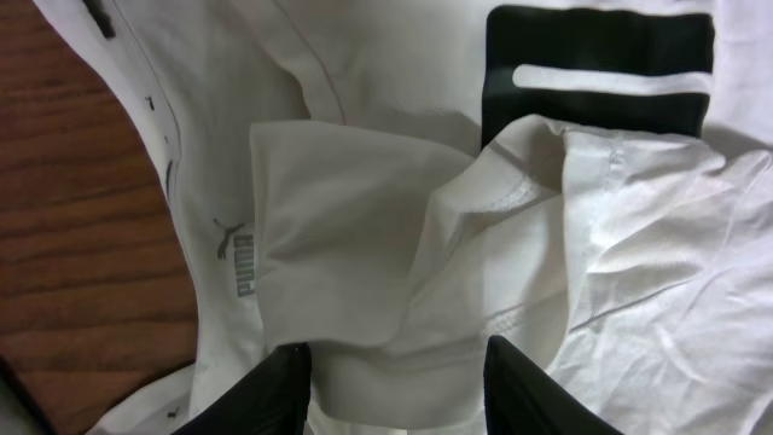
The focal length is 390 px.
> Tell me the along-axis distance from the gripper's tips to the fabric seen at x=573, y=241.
3.9 cm
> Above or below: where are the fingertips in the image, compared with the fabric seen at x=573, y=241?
Below
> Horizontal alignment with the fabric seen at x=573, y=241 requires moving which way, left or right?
Right
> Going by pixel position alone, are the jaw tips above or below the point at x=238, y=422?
Above
